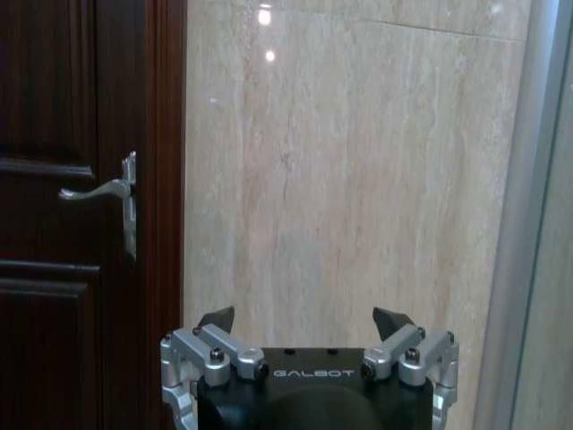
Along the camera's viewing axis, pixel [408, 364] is 12 cm out.
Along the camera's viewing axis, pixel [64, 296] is 54 cm out.
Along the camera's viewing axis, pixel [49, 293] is 53 cm out.
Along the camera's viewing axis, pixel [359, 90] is 42 cm out.
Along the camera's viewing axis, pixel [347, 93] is 42 cm out.
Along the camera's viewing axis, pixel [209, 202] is 44 cm out.
